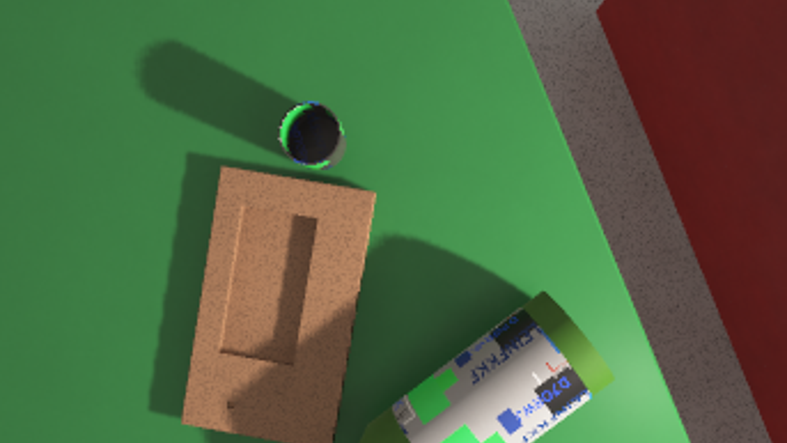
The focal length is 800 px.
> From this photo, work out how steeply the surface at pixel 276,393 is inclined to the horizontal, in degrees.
approximately 0 deg
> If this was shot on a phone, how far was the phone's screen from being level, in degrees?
approximately 3 deg
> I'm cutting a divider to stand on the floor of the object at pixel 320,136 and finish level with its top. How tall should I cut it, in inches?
approximately 1.4 inches
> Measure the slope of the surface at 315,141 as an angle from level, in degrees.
approximately 0 deg
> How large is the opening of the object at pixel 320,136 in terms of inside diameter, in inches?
approximately 1.2 inches
